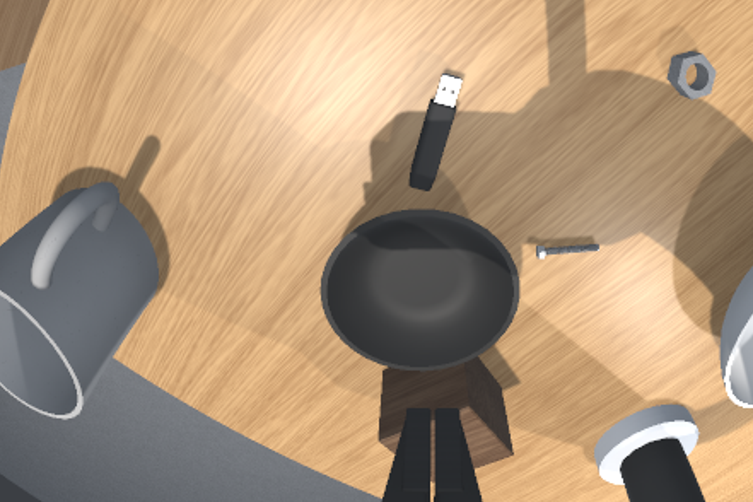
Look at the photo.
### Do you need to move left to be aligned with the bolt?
no

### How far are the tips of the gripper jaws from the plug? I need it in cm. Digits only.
11.1

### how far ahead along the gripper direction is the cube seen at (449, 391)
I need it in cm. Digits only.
7.4

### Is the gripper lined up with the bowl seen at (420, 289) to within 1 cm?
no

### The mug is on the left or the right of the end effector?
left

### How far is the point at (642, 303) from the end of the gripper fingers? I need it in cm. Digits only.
17.4

